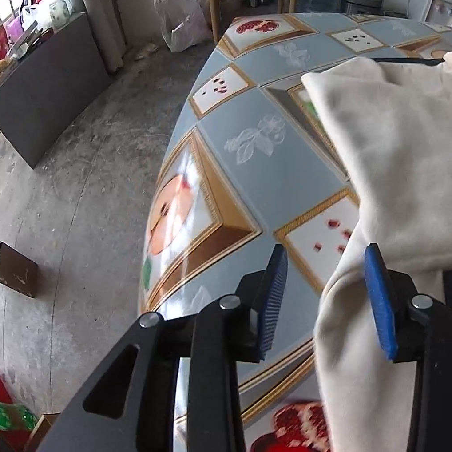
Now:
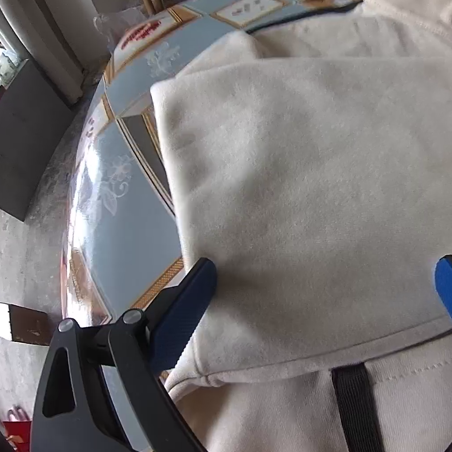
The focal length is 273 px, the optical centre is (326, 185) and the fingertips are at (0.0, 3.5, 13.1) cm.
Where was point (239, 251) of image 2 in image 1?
[394, 187]
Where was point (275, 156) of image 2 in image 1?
[407, 143]
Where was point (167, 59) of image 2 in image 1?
[298, 57]
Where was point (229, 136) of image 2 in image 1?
[376, 124]
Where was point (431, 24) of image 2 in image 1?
out of view
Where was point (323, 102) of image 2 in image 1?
[428, 120]
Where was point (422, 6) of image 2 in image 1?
out of view
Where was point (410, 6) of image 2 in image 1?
out of view
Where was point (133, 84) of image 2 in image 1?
[269, 65]
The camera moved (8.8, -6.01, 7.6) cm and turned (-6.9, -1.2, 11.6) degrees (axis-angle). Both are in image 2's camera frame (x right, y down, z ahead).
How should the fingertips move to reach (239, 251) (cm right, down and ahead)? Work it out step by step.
Same point in image 1: (394, 187)
Lens distortion: small
Without the rotation = (394, 187) rotated by (6.9, 1.2, -11.6) degrees = (396, 140)
Parallax in x = 396 − 239 = 157 px
Pixels from centre = 396 − 326 = 70 px
Depth = (focal length × move right − pixels from centre × move ahead) / parallax = (273 × 8.8 − 70 × 7.6) / 157 = (2402.4 − 532) / 157 = 1870.4 / 157 = 11.9 cm
Right of the camera ≈ -4.0 cm
Down from the camera ≈ 3.0 cm
Offset = (right, down, depth) − fingertips = (-4.0, 3.0, 11.9) − (0.0, 3.5, 13.1) = (-4.0, -0.5, -1.2) cm
If I closed now, would that point be between the fingertips? maybe
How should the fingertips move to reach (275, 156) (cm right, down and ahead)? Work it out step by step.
Same point in image 1: (407, 143)
Lens distortion: small
Without the rotation = (407, 143) rotated by (6.9, 1.2, -11.6) degrees = (402, 92)
Parallax in x = 402 − 275 = 127 px
Pixels from centre = 402 − 326 = 76 px
Depth = (focal length × move right − pixels from centre × move ahead) / parallax = (273 × 8.8 − 76 × 7.6) / 127 = (2402.4 − 577.6) / 127 = 1824.8 / 127 = 14.4 cm
Right of the camera = (x − centre x) × depth / focal length = (275 − 326) × 14.4 / 273 = -2.7 cm
Down from the camera = (y − centre y) × depth / focal length = (156 − 185) × 14.4 / 273 = -1.5 cm
Offset = (right, down, depth) − fingertips = (-2.7, -1.5, 14.4) − (0.0, 3.5, 13.1) = (-2.7, -5.0, 1.3) cm
If I closed now, would that point be between the fingertips? no
